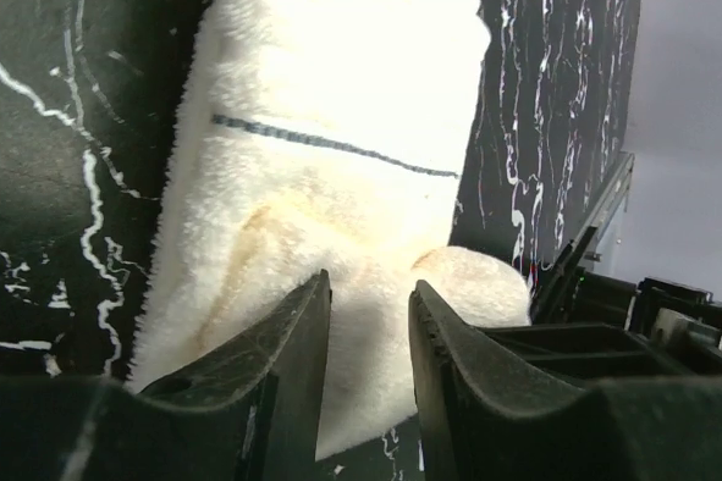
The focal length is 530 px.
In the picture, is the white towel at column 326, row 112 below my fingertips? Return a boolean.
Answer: False.
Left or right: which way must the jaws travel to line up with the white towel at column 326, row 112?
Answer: To grasp the white towel at column 326, row 112, the jaws have to slide left.
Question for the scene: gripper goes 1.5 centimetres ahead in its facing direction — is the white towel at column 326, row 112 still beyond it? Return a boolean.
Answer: true
